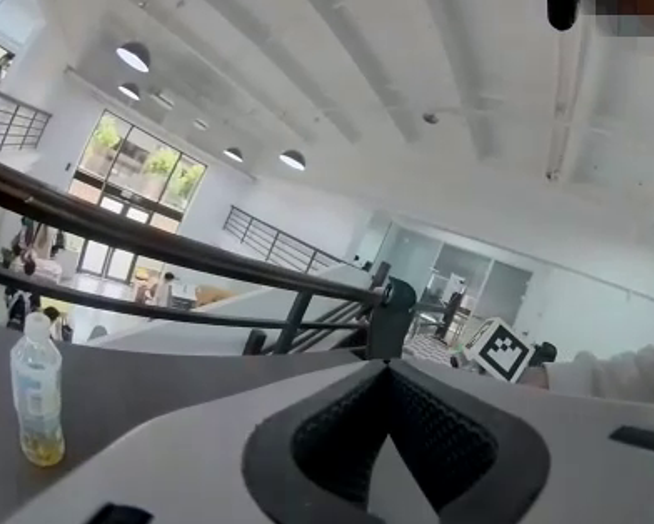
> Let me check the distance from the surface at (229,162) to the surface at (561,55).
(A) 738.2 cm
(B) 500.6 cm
(A) 738.2 cm
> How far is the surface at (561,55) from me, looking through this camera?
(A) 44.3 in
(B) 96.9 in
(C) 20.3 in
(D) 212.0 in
(A) 44.3 in
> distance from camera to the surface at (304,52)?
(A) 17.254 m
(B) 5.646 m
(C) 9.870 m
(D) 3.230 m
(D) 3.230 m
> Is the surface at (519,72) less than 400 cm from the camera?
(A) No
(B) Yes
(B) Yes
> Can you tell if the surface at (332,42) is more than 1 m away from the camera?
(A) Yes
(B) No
(A) Yes
